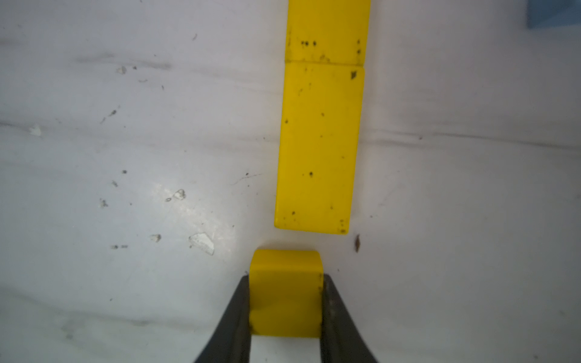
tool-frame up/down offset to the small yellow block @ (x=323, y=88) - 8.1 centimeters up.
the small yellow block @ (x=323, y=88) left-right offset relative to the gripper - 1.4 centimeters to the right.
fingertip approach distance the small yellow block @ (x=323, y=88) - 1.9 centimeters.
